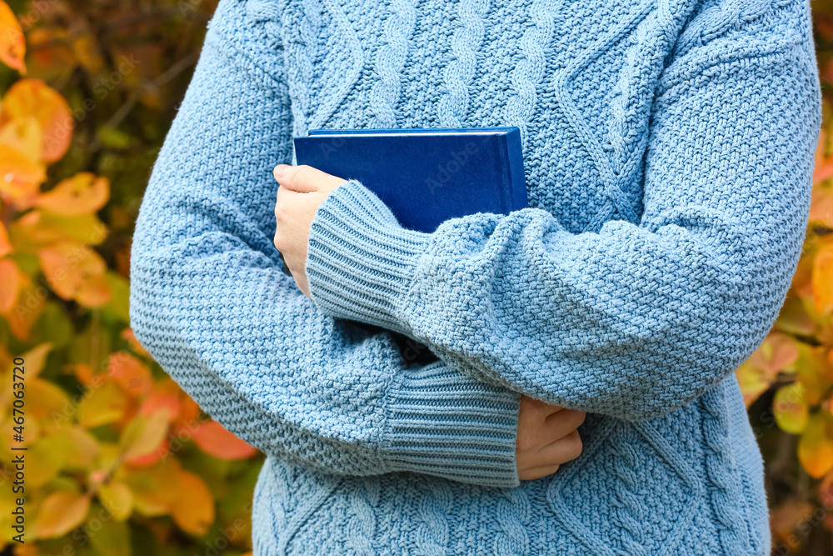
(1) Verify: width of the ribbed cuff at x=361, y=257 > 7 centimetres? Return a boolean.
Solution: true
